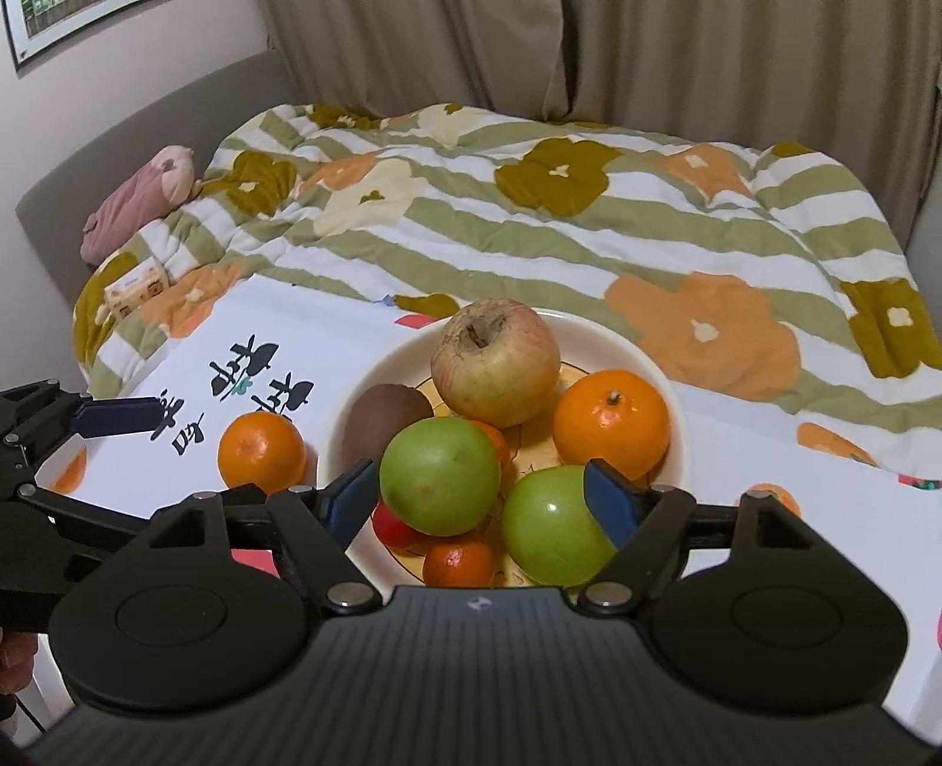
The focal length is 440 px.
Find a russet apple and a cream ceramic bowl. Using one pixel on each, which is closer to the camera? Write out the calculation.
Russet apple: pixel (495, 360), depth ≈ 22.0 cm
Cream ceramic bowl: pixel (590, 347), depth ≈ 27.1 cm
Depths: 22.0 < 27.1
Closer to the camera: russet apple
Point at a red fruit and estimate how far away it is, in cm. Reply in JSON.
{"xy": [394, 533], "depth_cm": 20.6}
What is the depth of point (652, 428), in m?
0.199
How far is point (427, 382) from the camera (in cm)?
29.0
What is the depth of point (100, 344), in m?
0.712
